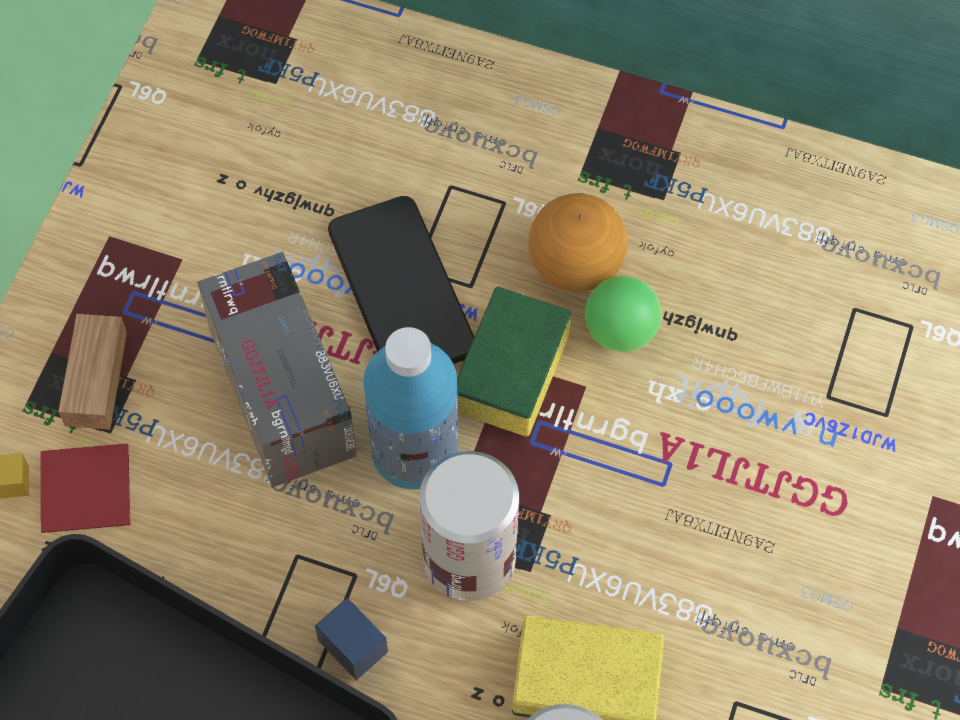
Looking through the camera, the box at (278, 369) is about 1.41 meters away.
A straight line from the bottle at (410, 407) to the box at (278, 369) would be 0.12 meters long.
The 3D distance between the block at (351, 638) and point (643, 7) comes to 0.60 meters.
In camera coordinates, point (467, 333) has a depth of 1.50 meters.
The picture puts the block at (351, 638) at a depth of 1.37 meters.
